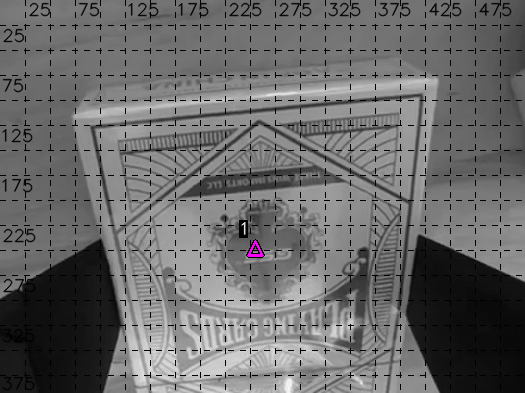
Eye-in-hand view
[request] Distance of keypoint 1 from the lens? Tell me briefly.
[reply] Its depth is about 8.8 centimetres.
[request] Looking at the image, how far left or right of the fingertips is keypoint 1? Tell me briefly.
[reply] I'd say 0.3 centimetres to the left.
